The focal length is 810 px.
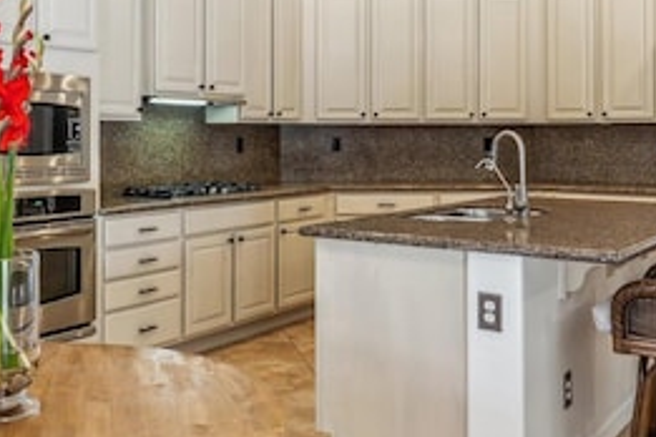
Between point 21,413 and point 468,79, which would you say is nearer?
point 21,413

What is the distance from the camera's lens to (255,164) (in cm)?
581

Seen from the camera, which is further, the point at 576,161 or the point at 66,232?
the point at 576,161

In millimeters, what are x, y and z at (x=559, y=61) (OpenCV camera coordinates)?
(1584, -1124, 5961)

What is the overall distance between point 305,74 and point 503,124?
155 cm

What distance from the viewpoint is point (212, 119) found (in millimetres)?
5172

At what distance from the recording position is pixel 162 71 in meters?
4.33

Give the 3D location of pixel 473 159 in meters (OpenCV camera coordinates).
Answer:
(1.07, -0.47, 6.41)

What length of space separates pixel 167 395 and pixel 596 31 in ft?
16.7

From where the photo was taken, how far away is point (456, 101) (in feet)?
19.6

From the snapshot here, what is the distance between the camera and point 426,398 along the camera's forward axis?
2.87 metres

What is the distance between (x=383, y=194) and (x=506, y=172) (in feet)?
4.60

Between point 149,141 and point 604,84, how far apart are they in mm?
3135

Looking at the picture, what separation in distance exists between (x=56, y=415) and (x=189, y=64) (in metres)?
3.48

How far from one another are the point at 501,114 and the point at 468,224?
3087mm

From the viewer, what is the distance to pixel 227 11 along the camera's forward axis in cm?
483

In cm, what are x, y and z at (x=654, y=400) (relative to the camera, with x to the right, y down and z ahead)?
(104, 58, 293)

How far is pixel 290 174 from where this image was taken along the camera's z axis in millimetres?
6126

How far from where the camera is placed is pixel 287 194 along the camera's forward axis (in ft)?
16.9

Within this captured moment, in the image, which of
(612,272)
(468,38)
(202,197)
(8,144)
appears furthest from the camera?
(468,38)

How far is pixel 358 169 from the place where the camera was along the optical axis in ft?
20.4

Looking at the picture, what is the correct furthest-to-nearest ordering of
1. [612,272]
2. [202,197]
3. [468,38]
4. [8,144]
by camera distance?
[468,38] → [202,197] → [612,272] → [8,144]

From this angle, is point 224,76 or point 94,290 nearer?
point 94,290
